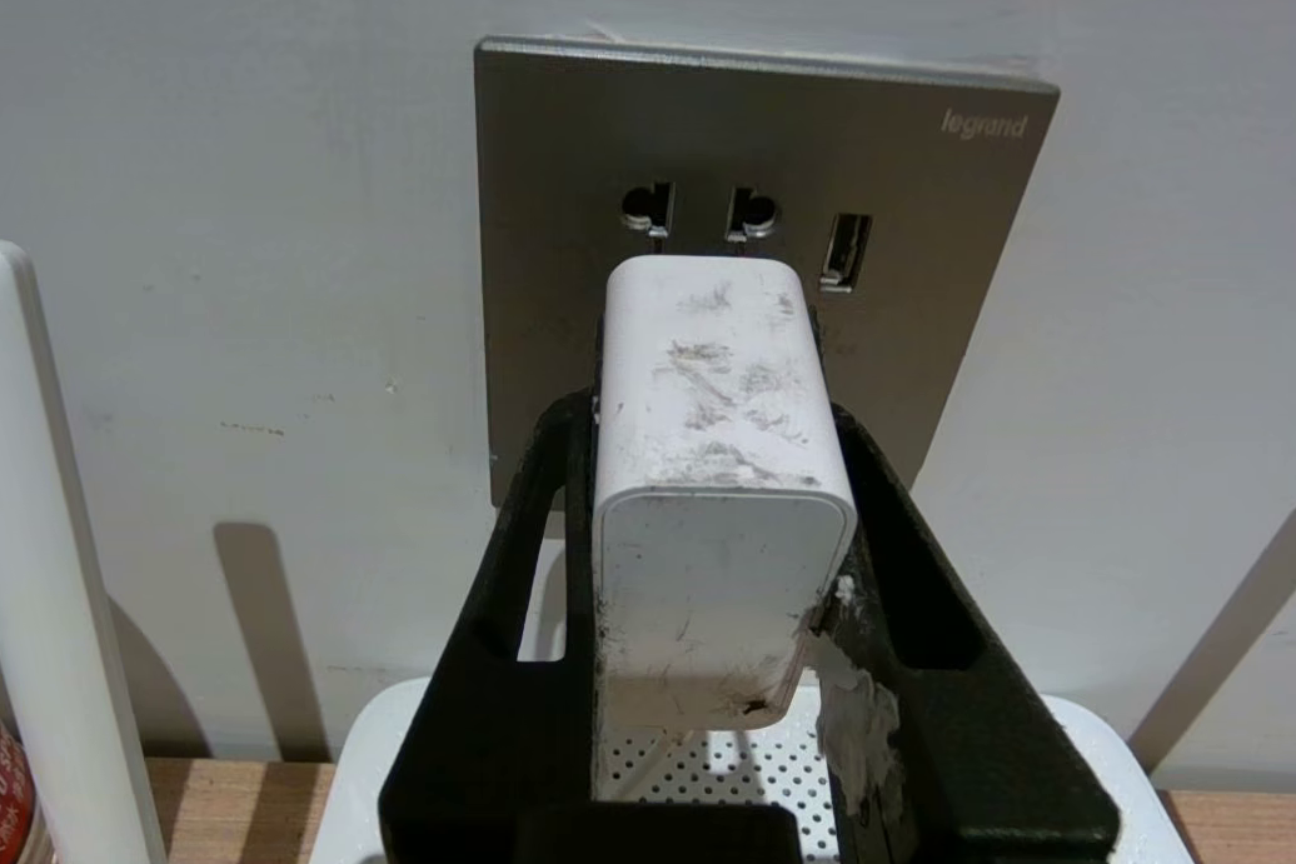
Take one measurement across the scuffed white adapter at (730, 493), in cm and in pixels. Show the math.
Real size ~ 2.8 cm
Edges: (594, 493), (851, 493)
Size in the image = 851 - 594 = 257 px
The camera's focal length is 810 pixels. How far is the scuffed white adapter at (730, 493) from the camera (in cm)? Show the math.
Distance = focal length * real size / size in the image = 810 * 2.8 / 257 = 8.8 cm
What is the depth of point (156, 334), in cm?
15.0
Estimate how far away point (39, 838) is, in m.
0.148
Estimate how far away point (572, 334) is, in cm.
14.1
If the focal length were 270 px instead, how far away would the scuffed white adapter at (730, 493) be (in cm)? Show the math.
Distance = focal length * real size / size in the image = 270 * 2.8 / 257 = 2.9 cm
